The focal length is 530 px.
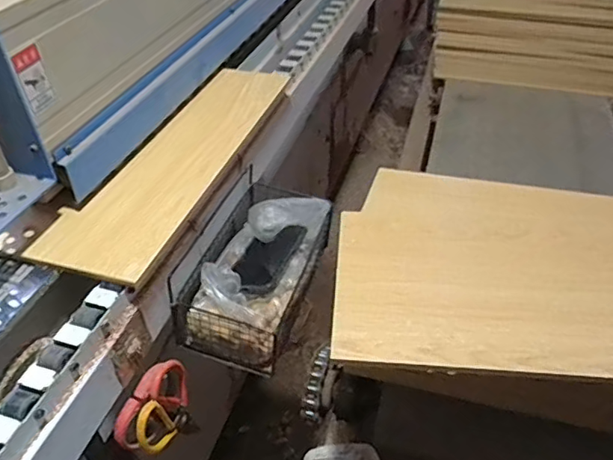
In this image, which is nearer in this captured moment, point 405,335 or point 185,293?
point 405,335

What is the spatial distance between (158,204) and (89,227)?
0.08 meters

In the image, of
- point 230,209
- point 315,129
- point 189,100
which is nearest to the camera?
point 230,209

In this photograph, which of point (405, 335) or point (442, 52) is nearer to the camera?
point (405, 335)

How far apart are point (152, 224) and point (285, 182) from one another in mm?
798

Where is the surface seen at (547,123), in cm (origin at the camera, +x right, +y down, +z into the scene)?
(57.0, -25.1, 126.4)

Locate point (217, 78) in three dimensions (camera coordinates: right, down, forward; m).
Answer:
(-0.150, -0.254, 0.882)

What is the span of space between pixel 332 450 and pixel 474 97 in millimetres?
910

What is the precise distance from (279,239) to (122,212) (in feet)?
0.82

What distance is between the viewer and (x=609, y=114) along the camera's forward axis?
4.370ft

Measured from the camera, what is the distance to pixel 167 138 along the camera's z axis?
2.438 ft

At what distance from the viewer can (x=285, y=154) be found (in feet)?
4.36

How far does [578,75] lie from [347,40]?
2.184 feet

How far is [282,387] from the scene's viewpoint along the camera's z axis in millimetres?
1484

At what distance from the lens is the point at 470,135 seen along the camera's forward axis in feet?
3.88

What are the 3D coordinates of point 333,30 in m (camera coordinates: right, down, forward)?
(0.059, -0.436, 1.158)

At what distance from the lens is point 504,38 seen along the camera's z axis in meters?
1.40

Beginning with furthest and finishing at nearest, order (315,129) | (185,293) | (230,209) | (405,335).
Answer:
(315,129) > (230,209) > (185,293) > (405,335)

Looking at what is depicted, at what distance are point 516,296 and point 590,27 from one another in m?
1.10

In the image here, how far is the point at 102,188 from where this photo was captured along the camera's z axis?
0.66 m

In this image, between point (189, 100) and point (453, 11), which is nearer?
point (189, 100)

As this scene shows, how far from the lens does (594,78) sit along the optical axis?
56.67 inches

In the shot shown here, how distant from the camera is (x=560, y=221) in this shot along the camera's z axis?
0.66 metres
